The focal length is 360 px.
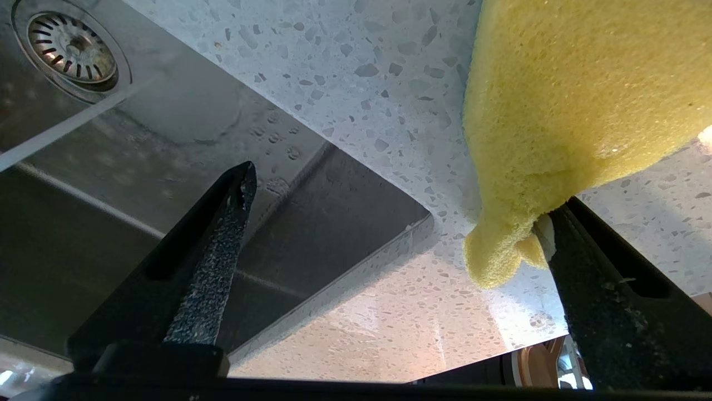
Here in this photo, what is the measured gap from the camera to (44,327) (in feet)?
1.512

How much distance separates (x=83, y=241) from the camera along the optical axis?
52.4 centimetres

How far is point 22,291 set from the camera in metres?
0.470

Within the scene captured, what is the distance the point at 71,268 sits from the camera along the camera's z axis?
510mm

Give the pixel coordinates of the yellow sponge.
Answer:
(572, 100)

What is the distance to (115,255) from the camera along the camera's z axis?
53.0cm
